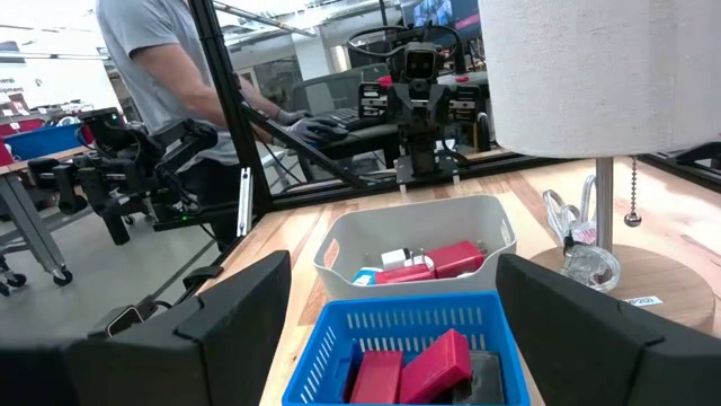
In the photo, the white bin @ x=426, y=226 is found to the right of the gripper.
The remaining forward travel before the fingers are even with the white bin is 12.6 inches.
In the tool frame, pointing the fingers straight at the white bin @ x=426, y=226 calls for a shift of 2.8 inches right and 5.1 inches down.
